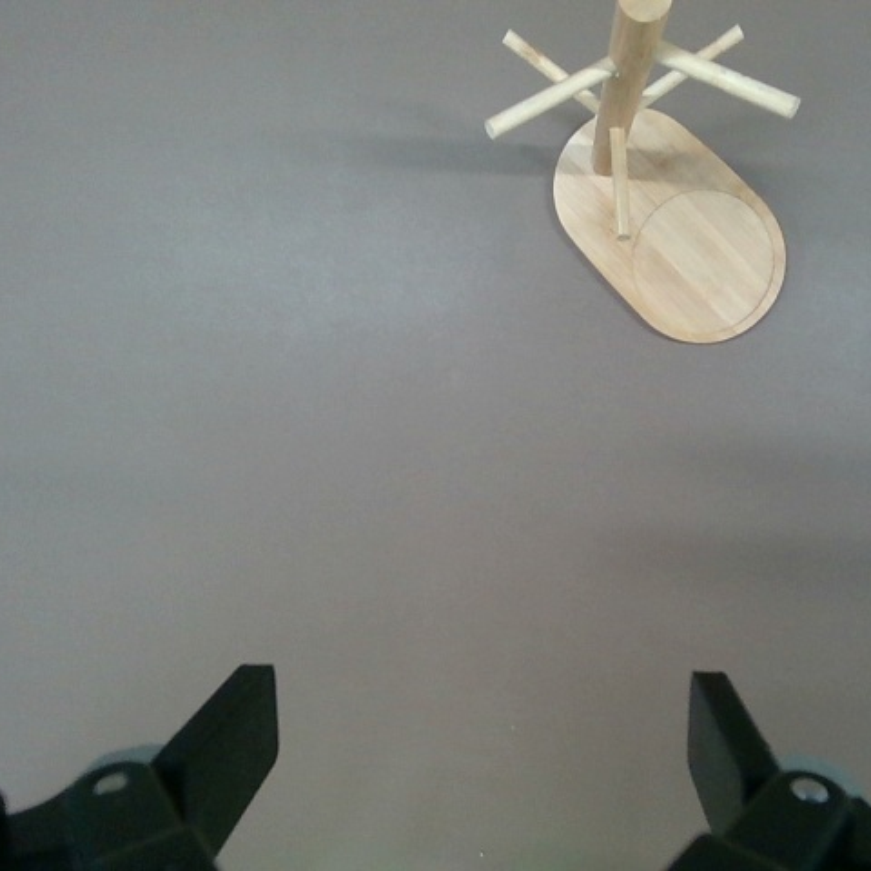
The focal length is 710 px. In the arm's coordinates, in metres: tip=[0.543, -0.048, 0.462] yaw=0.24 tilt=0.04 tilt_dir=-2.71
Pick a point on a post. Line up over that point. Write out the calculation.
Post: at (634, 40)
Spot straight below the gripper: (537, 462)
Offset right in the picture ≈ 0.057 m
Offset up in the picture ≈ 0.237 m
Picture right, in the arm's axes = (cos(yaw), sin(yaw)) = (cos(0.24), sin(0.24)) = (0.971, 0.238)
Picture up, in the arm's axes = (-sin(yaw), cos(yaw)) = (-0.238, 0.971)
Move = offset right * picture right + offset up * picture up = 0.057 * (0.971, 0.238) + 0.237 * (-0.238, 0.971) = (-0.001, 0.244) m
New position = tip + move = (0.543, -0.048) + (-0.001, 0.244) = (0.542, 0.196) m
Distance to move = sqrt((-0.001)^2 + 0.244^2) = 0.244 m
Lined up already (within 0.02 m)? 0.244 >= 0.02, so no
